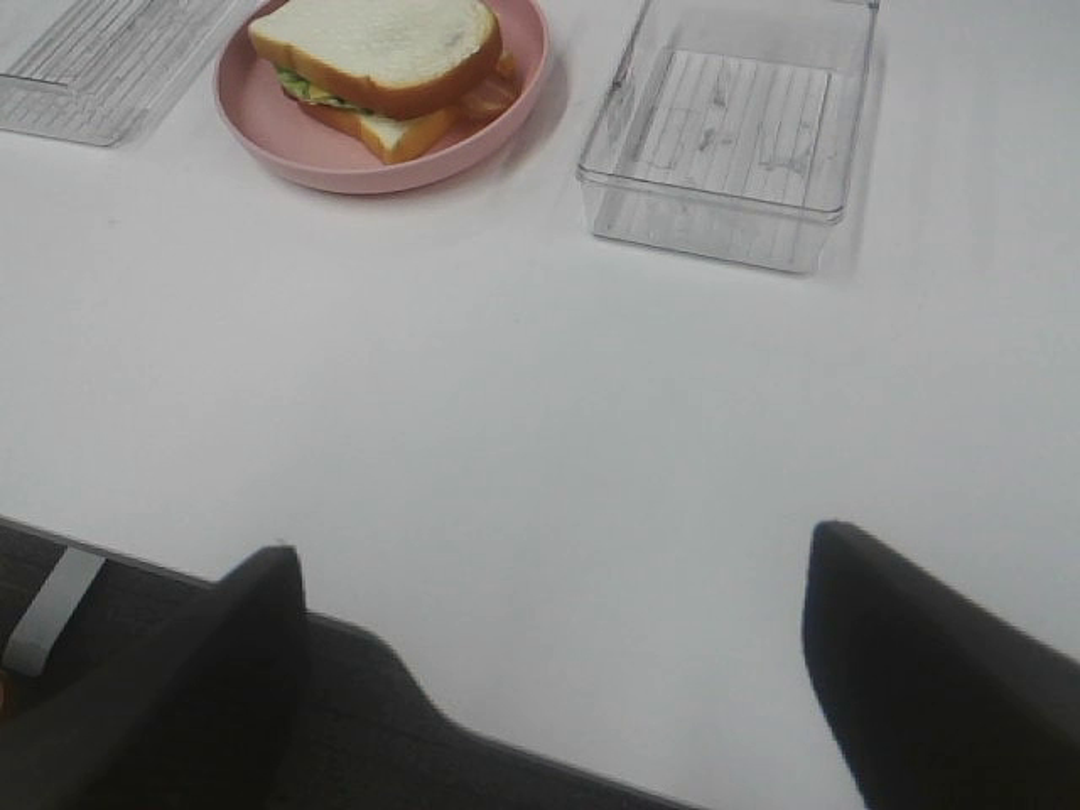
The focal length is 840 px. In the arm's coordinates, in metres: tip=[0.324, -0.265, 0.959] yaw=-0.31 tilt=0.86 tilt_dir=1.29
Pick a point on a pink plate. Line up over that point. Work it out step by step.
Pink plate: at (301, 151)
Spot straight below the gripper: (539, 743)
Offset right in the picture ≈ -0.139 m
Offset up in the picture ≈ 0.326 m
Picture right, in the arm's axes = (cos(yaw), sin(yaw)) = (cos(-0.31), sin(-0.31)) = (0.952, -0.305)
Picture up, in the arm's axes = (-sin(yaw), cos(yaw)) = (0.305, 0.952)
Move = offset right × picture right + offset up × picture up = -0.139 × (0.952, -0.305) + 0.326 × (0.305, 0.952) = (-0.033, 0.353) m
New position = tip + move = (0.324, -0.265) + (-0.033, 0.353) = (0.291, 0.088) m
Distance to move = √((-0.033)² + 0.353²) = 0.355 m
Lined up already (within 0.02 m)? 0.355 ≥ 0.02, so no
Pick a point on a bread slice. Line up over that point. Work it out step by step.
Bread slice: at (395, 58)
Spot straight below the gripper: (539, 743)
Offset right in the picture ≈ -0.079 m
Offset up in the picture ≈ 0.352 m
Picture right, in the arm's axes = (cos(yaw), sin(yaw)) = (cos(-0.31), sin(-0.31)) = (0.952, -0.305)
Picture up, in the arm's axes = (-sin(yaw), cos(yaw)) = (0.305, 0.952)
Move = offset right × picture right + offset up × picture up = -0.079 × (0.952, -0.305) + 0.352 × (0.305, 0.952) = (0.032, 0.359) m
New position = tip + move = (0.324, -0.265) + (0.032, 0.359) = (0.356, 0.094) m
Distance to move = √(0.032² + 0.359²) = 0.360 m
Lined up already (within 0.02 m)? 0.360 ≥ 0.02, so no
